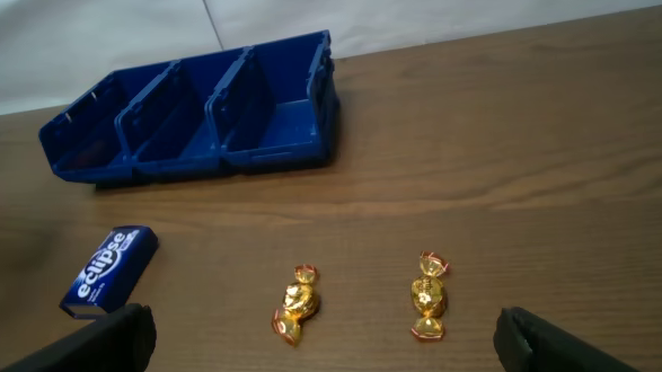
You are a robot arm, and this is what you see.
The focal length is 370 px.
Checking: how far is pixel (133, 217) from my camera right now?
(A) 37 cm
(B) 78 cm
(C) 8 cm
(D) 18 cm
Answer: A
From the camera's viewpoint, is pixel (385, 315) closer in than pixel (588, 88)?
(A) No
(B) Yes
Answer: B
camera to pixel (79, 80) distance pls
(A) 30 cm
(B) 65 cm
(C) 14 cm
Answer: B
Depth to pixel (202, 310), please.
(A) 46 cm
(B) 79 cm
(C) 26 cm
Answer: C
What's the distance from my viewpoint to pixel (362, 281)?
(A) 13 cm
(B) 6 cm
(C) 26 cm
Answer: C
